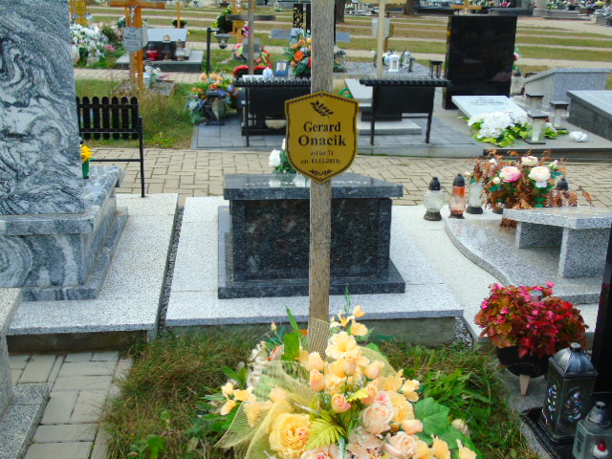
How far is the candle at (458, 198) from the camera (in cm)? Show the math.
Opposite edges: (459, 173), (457, 218)
Physical size: about 28.1 cm
Size in the image = sqrt((459 - 457)^2 + (218 - 173)^2) = 45 px
Focal length: about 710 px
Depth = focal length * physical size / size in the image = 710 * 28.1 / 45 = 443.4 cm
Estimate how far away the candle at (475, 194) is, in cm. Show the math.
Opposite edges: (477, 181), (474, 214)
Physical size: about 21.0 cm
Size in the image = sqrt((477 - 474)^2 + (214 - 181)^2) = 33 px
Depth = focal length * physical size / size in the image = 710 * 21.0 / 33 = 451.8 cm
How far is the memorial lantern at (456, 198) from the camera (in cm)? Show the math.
Opposite edges: (458, 173), (458, 218)
Physical size: about 27.9 cm
Size in the image = 218 - 173 = 45 px
Depth = focal length * physical size / size in the image = 710 * 27.9 / 45 = 440.2 cm
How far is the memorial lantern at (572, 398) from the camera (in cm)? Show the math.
Opposite edges: (576, 343), (561, 441)
Physical size: about 32.4 cm
Size in the image = sqrt((576 - 561)^2 + (441 - 343)^2) = 99 px
Depth = focal length * physical size / size in the image = 710 * 32.4 / 99 = 232.4 cm
